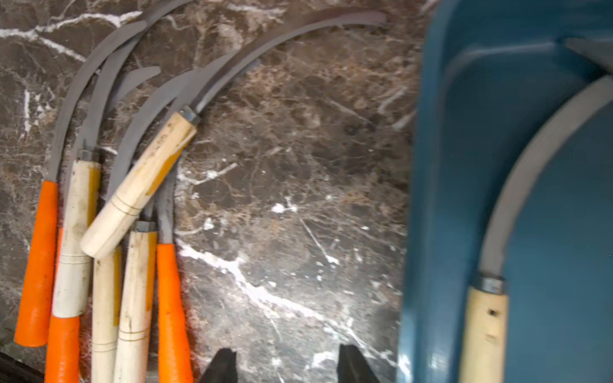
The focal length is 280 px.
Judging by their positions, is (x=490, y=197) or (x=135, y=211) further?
(x=135, y=211)

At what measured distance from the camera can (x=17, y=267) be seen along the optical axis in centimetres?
27.3

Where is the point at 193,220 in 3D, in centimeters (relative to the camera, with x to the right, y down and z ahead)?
(-9.9, 2.4, 24.0)

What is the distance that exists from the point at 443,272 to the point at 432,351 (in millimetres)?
53

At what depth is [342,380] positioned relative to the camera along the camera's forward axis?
90 millimetres

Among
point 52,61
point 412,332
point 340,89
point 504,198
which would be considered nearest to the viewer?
point 412,332

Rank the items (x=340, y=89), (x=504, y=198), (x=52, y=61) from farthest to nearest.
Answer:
(x=52, y=61) → (x=340, y=89) → (x=504, y=198)

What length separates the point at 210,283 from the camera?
0.239m

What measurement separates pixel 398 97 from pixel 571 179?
116 millimetres

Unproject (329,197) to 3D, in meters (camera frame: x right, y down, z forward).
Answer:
(0.017, 0.004, 0.221)

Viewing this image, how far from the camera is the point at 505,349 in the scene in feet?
0.638

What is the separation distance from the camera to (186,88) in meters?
0.235

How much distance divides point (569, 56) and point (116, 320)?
383 millimetres

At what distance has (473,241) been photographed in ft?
0.649

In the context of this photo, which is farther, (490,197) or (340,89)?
(340,89)

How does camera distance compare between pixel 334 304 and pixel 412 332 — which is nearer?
pixel 412 332

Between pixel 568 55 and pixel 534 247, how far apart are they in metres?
0.114

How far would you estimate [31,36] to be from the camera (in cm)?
26.6

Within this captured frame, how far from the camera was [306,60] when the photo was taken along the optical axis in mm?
223

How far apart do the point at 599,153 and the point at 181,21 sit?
0.312 m

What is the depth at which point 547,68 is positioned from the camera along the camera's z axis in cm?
19.3

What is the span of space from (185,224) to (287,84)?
0.140 m

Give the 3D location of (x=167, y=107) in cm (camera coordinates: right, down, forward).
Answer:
(-12.1, -6.8, 24.1)
